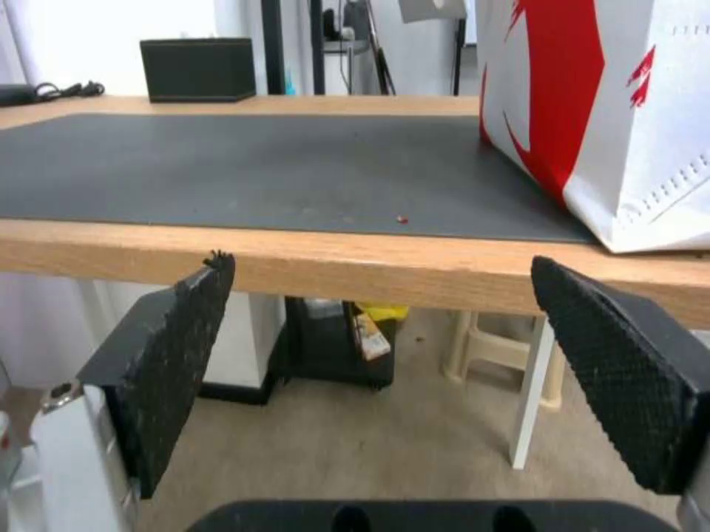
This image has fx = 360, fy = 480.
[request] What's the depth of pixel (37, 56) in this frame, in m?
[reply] ~0.926 metres.
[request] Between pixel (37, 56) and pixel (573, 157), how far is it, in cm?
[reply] ~123.9 centimetres.
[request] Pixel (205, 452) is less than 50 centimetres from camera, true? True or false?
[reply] False.
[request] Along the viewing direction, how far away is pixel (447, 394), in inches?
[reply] ~48.5 inches.
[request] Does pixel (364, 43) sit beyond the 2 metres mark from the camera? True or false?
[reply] True.
